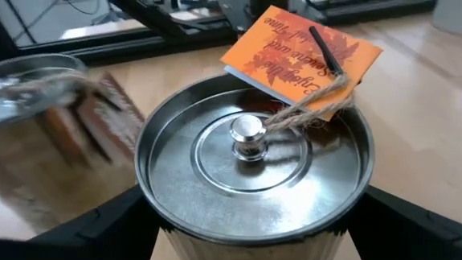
[request] how much sideways and how much vertical for the gripper to target the orange tag at <300, 52>
Answer in inches. Roughly is fine.
[reply] right: 1, up: 2
